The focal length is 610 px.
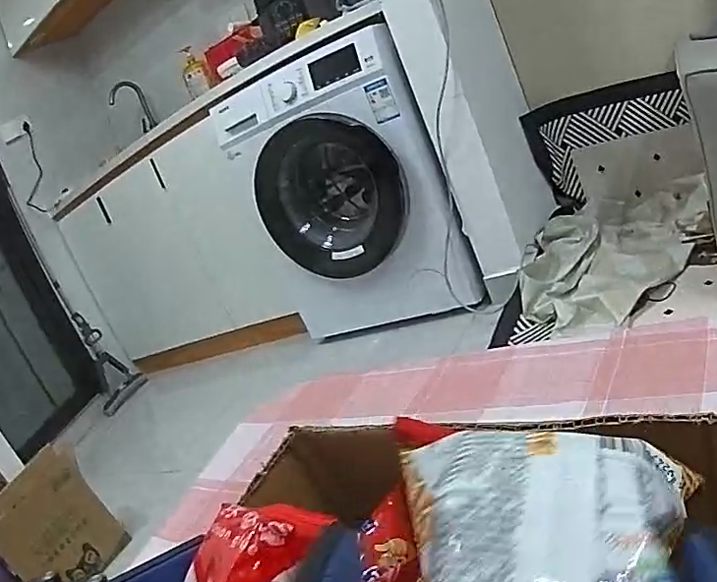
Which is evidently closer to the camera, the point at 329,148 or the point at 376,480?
the point at 376,480

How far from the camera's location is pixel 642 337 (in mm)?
473

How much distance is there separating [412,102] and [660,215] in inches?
38.68

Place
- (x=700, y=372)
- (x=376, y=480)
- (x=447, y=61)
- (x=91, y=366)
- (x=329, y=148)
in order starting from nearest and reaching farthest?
(x=376, y=480) → (x=700, y=372) → (x=447, y=61) → (x=329, y=148) → (x=91, y=366)

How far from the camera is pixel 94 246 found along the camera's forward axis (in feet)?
9.734

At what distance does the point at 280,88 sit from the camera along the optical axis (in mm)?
1876

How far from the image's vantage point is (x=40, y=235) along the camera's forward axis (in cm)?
293.0

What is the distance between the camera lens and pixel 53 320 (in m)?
2.986

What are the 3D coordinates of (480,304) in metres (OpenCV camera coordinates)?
(0.401, 0.043, 1.963)

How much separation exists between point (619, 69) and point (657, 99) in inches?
7.39

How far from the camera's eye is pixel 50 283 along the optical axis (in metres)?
2.981

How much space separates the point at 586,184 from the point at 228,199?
1.426 metres

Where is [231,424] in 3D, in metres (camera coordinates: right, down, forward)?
(-0.481, 0.468, 2.164)

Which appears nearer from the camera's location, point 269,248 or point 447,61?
point 447,61

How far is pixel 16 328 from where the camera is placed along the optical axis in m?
2.789

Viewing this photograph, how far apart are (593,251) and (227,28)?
2021 mm

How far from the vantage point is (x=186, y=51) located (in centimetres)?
273.4

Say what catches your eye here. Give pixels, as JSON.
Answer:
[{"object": "silver noodle snack bag", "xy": [555, 574]}]
